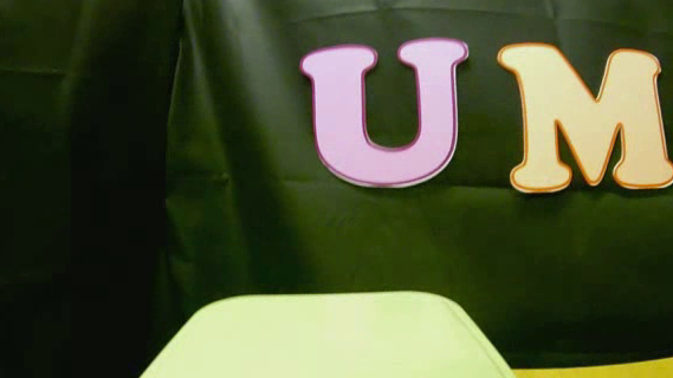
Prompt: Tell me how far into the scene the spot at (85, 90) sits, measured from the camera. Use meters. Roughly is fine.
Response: About 0.55 meters.

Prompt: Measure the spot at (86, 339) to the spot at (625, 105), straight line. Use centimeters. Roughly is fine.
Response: About 112 centimeters.

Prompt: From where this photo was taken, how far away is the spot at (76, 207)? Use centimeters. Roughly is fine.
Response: About 55 centimeters.

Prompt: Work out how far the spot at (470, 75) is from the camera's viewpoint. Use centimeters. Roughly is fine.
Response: About 60 centimeters.

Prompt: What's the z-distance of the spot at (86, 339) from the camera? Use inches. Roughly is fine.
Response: About 22 inches.

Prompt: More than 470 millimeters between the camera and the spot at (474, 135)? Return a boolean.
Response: True

